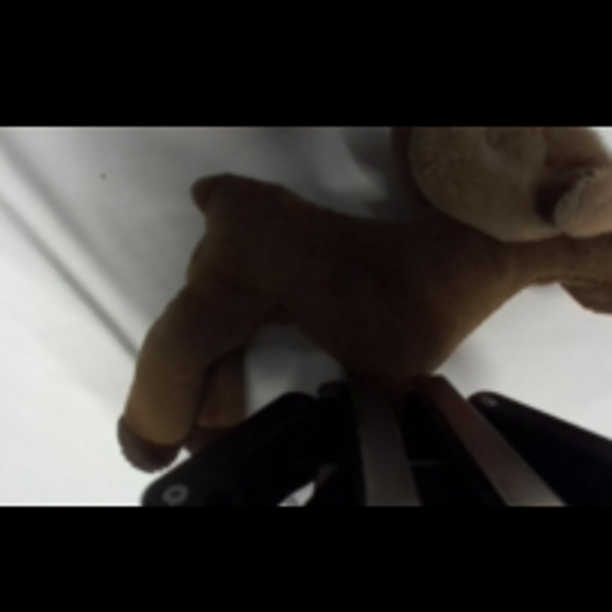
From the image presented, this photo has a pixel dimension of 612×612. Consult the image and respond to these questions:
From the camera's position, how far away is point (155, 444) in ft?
0.430

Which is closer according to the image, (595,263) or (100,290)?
(595,263)

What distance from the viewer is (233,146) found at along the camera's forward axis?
160mm

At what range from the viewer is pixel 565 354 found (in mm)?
187

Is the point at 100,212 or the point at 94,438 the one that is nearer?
the point at 100,212

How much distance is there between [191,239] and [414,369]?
11.2 centimetres

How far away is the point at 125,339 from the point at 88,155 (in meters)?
0.083

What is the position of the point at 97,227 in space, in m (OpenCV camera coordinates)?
(-0.094, -0.035, 0.164)

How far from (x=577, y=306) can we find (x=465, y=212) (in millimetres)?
106

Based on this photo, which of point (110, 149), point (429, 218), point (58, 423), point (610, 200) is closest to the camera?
point (610, 200)

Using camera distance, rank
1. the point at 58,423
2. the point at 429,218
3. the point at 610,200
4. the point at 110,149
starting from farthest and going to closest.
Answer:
1. the point at 58,423
2. the point at 110,149
3. the point at 429,218
4. the point at 610,200

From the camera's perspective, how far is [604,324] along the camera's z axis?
18.4 cm

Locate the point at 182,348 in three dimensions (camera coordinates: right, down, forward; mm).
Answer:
(-42, 14, 122)

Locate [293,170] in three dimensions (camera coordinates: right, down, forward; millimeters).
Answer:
(-5, -60, 163)

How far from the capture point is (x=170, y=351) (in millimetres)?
121

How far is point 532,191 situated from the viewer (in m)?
0.113

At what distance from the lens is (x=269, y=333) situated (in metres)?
0.177

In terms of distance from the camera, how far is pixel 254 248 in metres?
0.125

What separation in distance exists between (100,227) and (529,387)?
0.224m

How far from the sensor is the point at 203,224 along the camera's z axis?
16.6 centimetres

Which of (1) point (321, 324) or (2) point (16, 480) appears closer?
(1) point (321, 324)

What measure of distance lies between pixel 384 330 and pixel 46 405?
0.173 meters

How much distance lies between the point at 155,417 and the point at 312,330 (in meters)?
0.064
